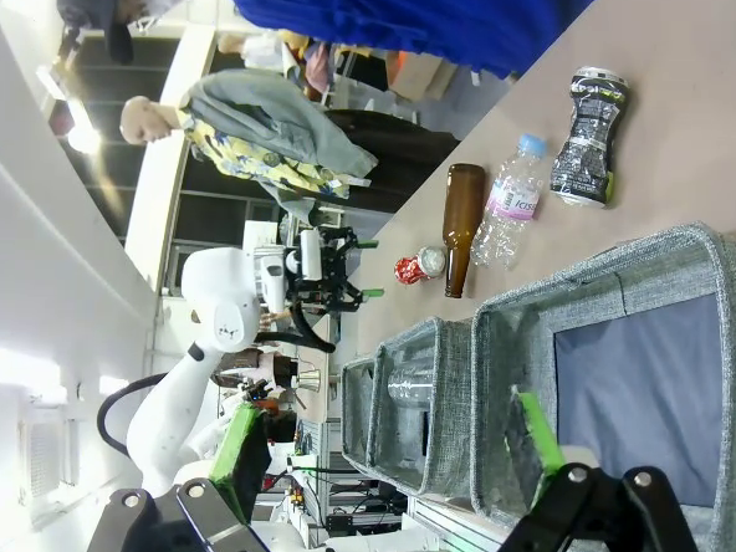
Please report the distance between the lens and the spot at pixel (578, 211). I need it in metres. Answer in a sentence.
Answer: That's 0.43m.
Along the optical axis, what's the offset from the spot at pixel (315, 507) to the spot at pixel (347, 100), in metres? Tell me briefly.
Answer: Estimated 1.30m.
From this vantage point, how far off is the spot at pixel (311, 359), in metres? Tell me briefly.
Answer: Somewhere near 2.39m.
Under 1.7m from the camera, the spot at pixel (47, 459)? Answer yes or no.
Answer: no
